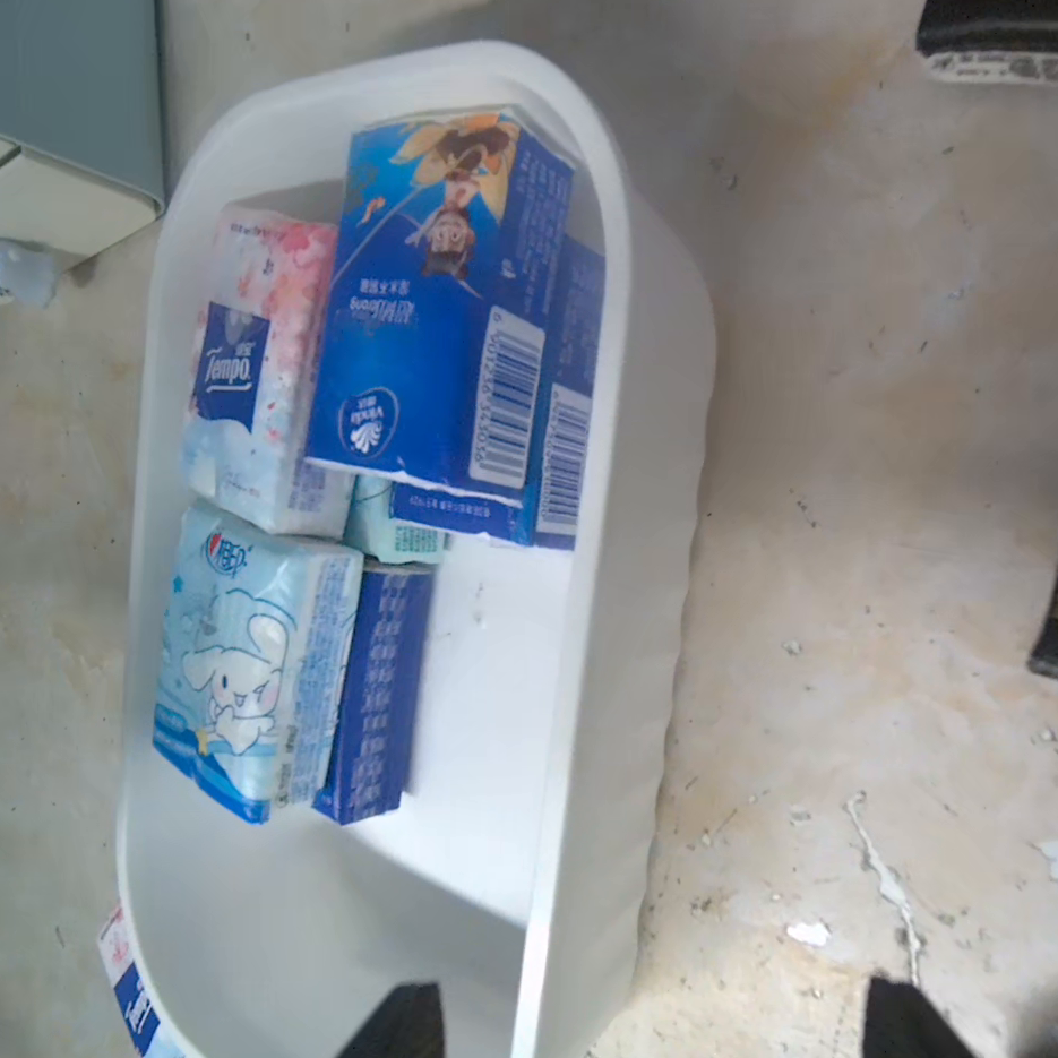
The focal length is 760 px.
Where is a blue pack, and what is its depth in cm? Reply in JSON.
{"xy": [455, 188], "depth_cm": 15.8}
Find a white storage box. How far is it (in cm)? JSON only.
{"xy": [478, 889], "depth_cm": 23.7}
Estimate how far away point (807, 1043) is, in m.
0.187
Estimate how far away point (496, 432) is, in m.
0.161
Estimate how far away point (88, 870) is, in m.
0.377
